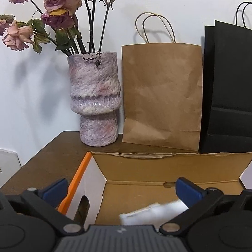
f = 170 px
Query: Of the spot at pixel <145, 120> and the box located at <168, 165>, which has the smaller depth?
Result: the box located at <168, 165>
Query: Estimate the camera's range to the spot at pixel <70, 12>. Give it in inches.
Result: ~10.2 in
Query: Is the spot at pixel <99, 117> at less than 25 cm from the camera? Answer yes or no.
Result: no
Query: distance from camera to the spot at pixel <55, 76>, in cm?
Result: ~52.1 cm
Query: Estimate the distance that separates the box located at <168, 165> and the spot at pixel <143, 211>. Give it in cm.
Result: ~9.3 cm
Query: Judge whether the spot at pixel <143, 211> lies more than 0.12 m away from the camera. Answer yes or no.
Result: yes
